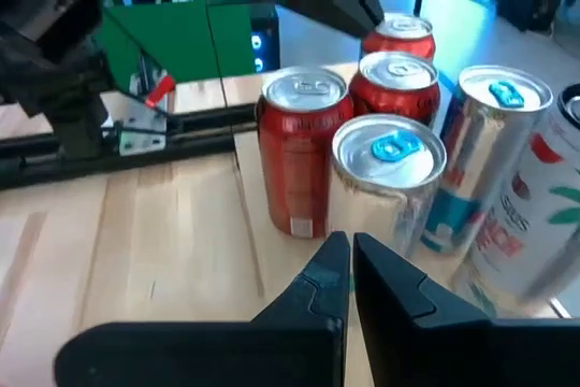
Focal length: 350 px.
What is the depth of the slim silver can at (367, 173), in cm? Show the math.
True size ~ 4.6 cm
Endpoints: (332, 161), (432, 196)
Size in the image = sqrt((432 - 332)**2 + (196 - 161)**2) = 106 px
Depth = focal length * true size / size in the image = 350 * 4.6 / 106 = 15.2 cm
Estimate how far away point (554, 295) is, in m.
0.198
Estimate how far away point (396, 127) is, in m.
0.168
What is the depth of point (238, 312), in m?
0.288
